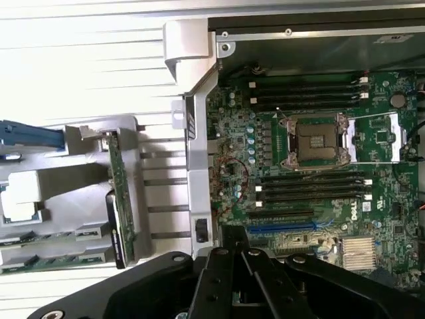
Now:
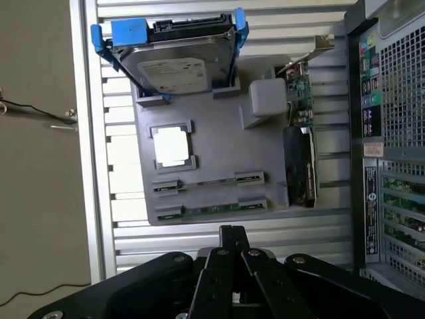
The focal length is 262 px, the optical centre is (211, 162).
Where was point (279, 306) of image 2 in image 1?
on the gripper
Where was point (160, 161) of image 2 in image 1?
[8, 217]
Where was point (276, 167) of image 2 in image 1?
hidden
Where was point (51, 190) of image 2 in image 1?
hidden
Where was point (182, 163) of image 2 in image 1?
[30, 217]
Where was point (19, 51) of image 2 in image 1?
out of view
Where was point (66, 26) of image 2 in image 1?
hidden
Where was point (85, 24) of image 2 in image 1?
out of view
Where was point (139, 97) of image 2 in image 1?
out of view
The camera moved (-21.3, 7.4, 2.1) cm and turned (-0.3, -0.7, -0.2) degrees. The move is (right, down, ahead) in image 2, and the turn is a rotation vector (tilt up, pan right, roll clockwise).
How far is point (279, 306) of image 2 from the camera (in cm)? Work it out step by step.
Same point in image 1: it moves with the camera, so can't triangulate
Depth by eye ~ 7.2 cm
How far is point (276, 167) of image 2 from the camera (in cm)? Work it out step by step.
Same point in image 1: hidden, so can't triangulate
Depth by eye ~ 35.0 cm
